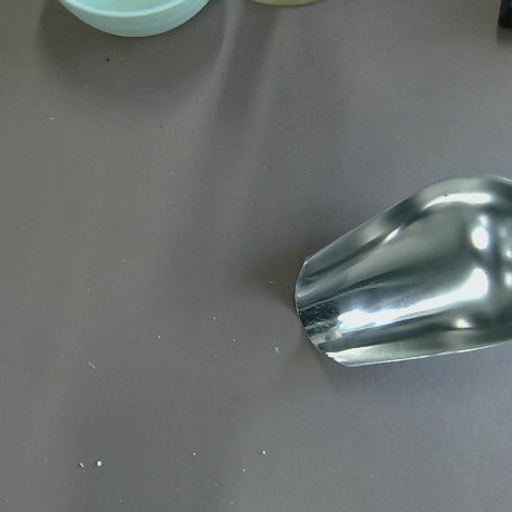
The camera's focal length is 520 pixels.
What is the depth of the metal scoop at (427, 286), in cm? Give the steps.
Actual span: about 9.6 cm
Edges: (415, 193), (437, 355)
Apparent span = sqrt((437 - 415)^2 + (355 - 193)^2) = 163 px
Depth = focal length * actual span / apparent span = 520 * 9.6 / 163 = 30.6 cm
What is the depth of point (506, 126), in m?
0.34
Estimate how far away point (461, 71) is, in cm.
35.0
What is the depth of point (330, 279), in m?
0.32
